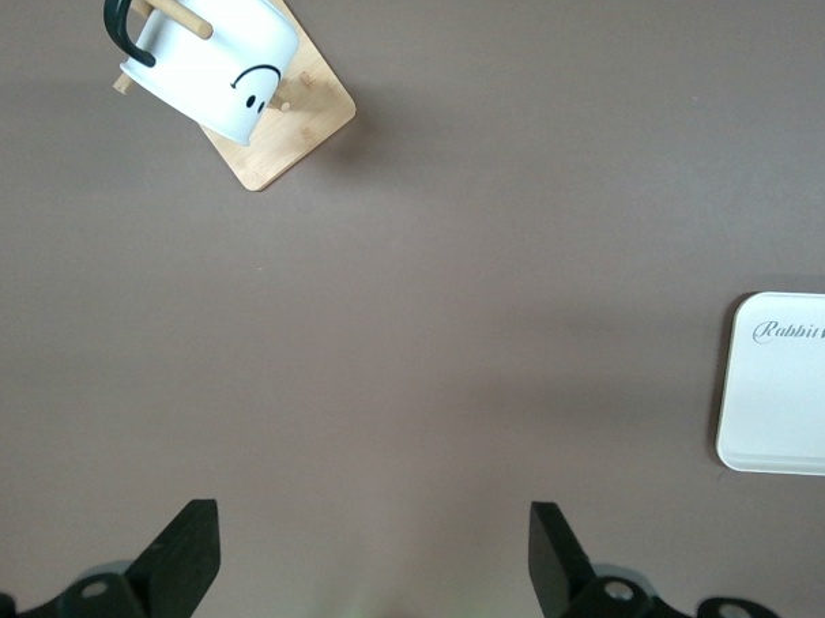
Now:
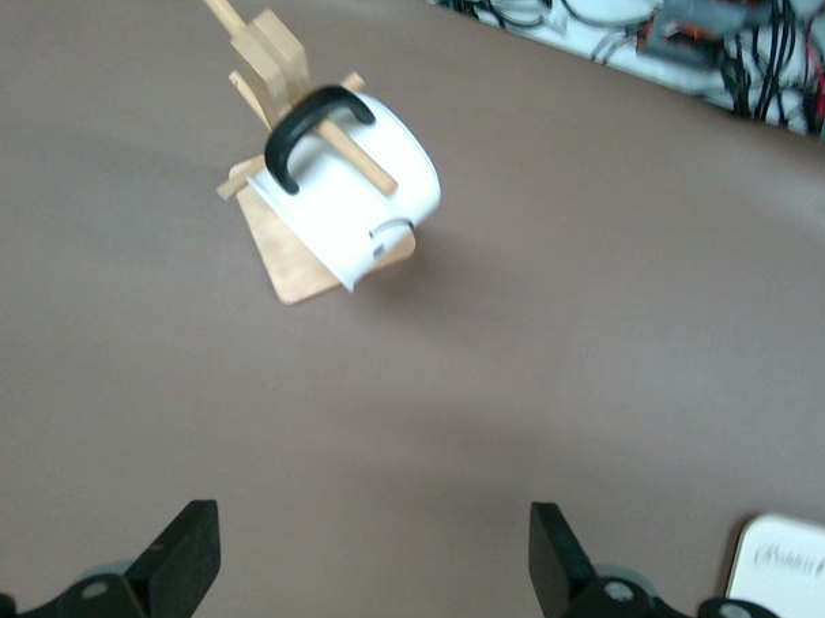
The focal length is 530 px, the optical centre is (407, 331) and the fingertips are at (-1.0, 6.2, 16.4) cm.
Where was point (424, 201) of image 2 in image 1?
[276, 43]
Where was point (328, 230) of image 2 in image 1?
[194, 92]
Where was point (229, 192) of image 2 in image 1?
[123, 88]
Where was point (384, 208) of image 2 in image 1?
[235, 58]
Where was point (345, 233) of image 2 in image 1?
[209, 91]
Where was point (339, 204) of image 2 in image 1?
[194, 65]
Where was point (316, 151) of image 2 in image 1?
[159, 20]
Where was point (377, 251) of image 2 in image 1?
[250, 102]
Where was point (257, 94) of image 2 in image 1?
out of view
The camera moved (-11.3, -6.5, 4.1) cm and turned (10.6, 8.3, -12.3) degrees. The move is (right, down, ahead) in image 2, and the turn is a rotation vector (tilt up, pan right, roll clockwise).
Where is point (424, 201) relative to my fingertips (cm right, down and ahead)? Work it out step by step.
In image 1: (276, 43)
Lens distortion: small
With the camera's turn undone = (276, 43) rotated by (-10.6, -8.3, 12.3) degrees = (259, 124)
Parallax in x = 259 - 424 = -165 px
Pixels from centre = 259 - 407 = -148 px
Depth = (focal length · move right - pixels from centre · move ahead) / parallax = (530 · (-11.3) - (-148) · 4.1) / (-165) = (-5989 - (-606.8)) / (-165) = -5382.2 / (-165) = 32.6 cm
Right of the camera = (x - centre x) · depth / focal length = (424 - 407) · 32.6 / 530 = 1.0 cm
Down from the camera = (y - centre y) · depth / focal length = (201 - 331) · 32.6 / 530 = -8.0 cm
Offset = (right, down, depth) - fingertips = (1.0, -8.0, 32.6) - (-1.0, 6.2, 16.4) = (2.0, -14.2, 16.2) cm
Between the fingers? no
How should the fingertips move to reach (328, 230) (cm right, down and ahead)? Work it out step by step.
In image 1: (194, 92)
Lens distortion: small
With the camera's turn undone = (194, 92) rotated by (-10.6, -8.3, 12.3) degrees = (165, 144)
Parallax in x = 165 - 328 = -163 px
Pixels from centre = 165 - 407 = -242 px
Depth = (focal length · move right - pixels from centre · move ahead) / parallax = (530 · (-11.3) - (-242) · 4.1) / (-163) = (-5989 - (-992.2)) / (-163) = -4996.8 / (-163) = 30.7 cm
Right of the camera = (x - centre x) · depth / focal length = (328 - 407) · 30.7 / 530 = -4.6 cm
Down from the camera = (y - centre y) · depth / focal length = (230 - 331) · 30.7 / 530 = -5.9 cm
Offset = (right, down, depth) - fingertips = (-4.6, -5.9, 30.7) - (-1.0, 6.2, 16.4) = (-3.6, -12.1, 14.3) cm
Between the fingers? no
